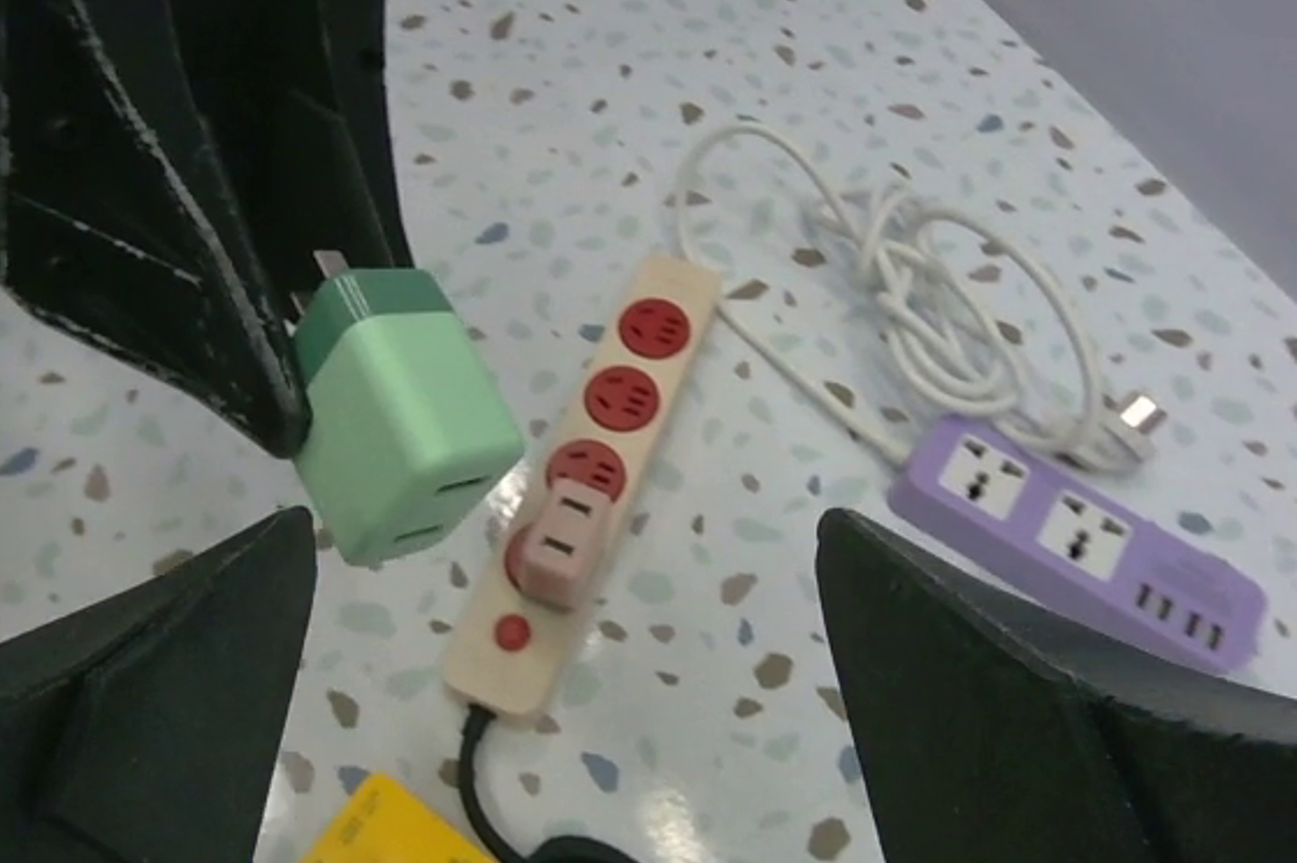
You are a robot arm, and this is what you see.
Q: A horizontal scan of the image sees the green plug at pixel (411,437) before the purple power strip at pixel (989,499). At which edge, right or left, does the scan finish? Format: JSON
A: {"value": "right"}
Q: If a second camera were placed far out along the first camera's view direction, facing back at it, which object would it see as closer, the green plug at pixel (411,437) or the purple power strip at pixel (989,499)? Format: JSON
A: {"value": "the purple power strip"}
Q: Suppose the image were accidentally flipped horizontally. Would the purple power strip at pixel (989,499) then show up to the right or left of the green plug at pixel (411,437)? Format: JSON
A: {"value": "left"}
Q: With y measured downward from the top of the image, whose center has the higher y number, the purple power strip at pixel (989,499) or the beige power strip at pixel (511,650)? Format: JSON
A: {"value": "the beige power strip"}
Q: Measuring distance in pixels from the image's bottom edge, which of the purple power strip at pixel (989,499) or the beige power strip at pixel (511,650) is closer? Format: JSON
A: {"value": "the beige power strip"}
